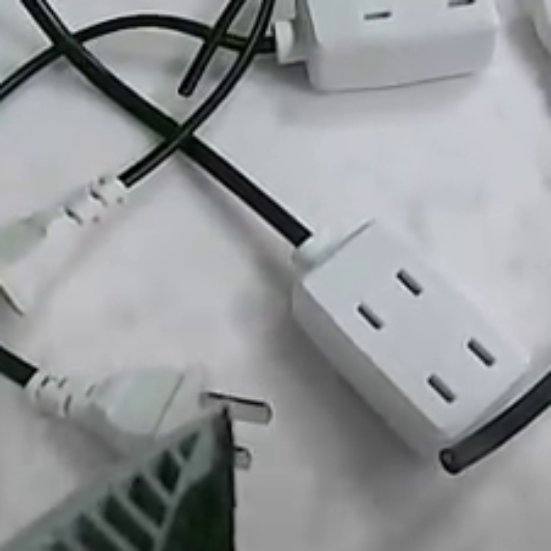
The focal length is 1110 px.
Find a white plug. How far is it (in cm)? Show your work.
Pixel: (427, 362)
Endpoints: (304, 247), (484, 415)
Size in the image = √((484 − 304)² + (415 − 247)²) = 246 px
True size ≈ 4.9 cm
Depth = focal length × true size / size in the image = 1110 × 4.9 / 246 = 22.1 cm
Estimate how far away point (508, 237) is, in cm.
23.7
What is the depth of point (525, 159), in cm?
24.5
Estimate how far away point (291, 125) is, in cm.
25.0
